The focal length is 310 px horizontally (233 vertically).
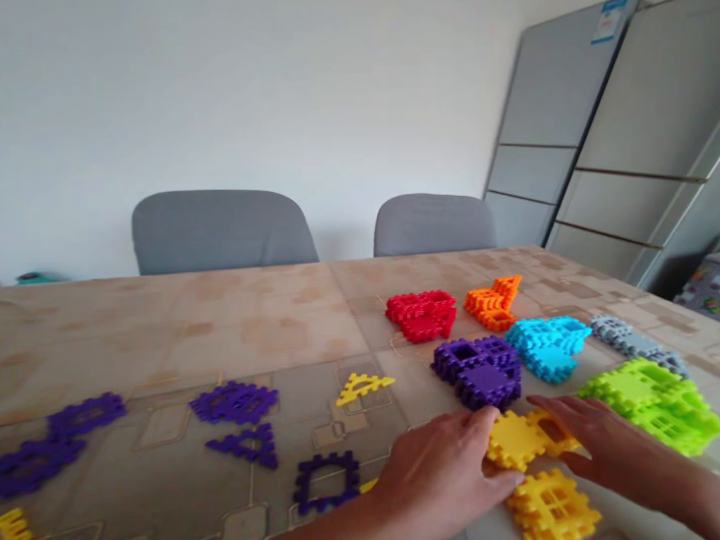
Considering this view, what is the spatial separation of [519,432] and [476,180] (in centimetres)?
199.6

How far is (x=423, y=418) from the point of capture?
329 millimetres

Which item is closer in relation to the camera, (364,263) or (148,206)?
(364,263)

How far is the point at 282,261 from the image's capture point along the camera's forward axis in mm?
982

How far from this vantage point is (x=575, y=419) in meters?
0.236

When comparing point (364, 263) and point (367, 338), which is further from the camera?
point (364, 263)

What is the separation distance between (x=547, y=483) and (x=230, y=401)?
1.081 ft

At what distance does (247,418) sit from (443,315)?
30.6 centimetres

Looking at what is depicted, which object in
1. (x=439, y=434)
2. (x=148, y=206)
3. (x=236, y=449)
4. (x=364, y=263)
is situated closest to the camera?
(x=439, y=434)

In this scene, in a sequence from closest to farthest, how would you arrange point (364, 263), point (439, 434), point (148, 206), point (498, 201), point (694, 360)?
point (439, 434) < point (694, 360) < point (364, 263) < point (148, 206) < point (498, 201)

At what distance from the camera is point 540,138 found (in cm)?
141.2

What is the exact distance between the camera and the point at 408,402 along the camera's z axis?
1.148 ft

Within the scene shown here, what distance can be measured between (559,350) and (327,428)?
32.6 cm

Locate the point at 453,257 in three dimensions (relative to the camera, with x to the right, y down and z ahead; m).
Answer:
(0.252, -0.046, 0.801)

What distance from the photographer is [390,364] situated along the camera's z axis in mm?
414

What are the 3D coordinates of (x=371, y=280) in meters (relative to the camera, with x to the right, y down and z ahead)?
(0.030, 0.029, 0.674)

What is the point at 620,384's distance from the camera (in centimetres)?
27.7

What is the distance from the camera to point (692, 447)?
0.712 ft

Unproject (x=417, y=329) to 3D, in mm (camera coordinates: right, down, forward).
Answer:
(88, 118, 457)

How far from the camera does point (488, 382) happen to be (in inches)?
12.42

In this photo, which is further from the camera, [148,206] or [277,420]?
[148,206]

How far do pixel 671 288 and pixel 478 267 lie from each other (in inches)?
64.02

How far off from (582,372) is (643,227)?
45.89 inches
